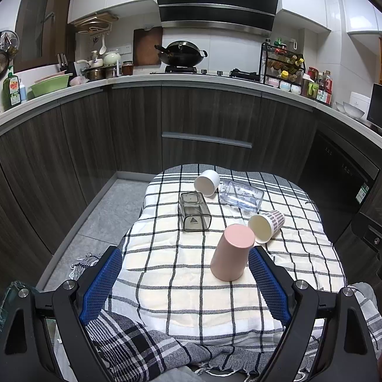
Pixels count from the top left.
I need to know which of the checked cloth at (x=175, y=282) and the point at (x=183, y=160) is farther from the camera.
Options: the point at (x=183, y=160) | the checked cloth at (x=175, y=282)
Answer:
the point at (x=183, y=160)
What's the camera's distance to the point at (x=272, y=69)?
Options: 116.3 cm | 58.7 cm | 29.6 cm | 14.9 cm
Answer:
116.3 cm
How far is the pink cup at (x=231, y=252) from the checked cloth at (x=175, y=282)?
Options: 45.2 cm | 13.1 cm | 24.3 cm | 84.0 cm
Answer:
13.1 cm
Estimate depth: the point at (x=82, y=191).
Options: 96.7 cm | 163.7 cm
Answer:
96.7 cm
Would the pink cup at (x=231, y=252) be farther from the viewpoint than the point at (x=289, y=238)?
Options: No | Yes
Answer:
No
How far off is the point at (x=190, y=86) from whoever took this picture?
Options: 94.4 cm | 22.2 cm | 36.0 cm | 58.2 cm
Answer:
94.4 cm
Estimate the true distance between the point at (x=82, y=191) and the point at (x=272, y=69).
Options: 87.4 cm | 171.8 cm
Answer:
171.8 cm
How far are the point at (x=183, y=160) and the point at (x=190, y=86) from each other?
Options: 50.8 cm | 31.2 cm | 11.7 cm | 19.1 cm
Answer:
50.8 cm
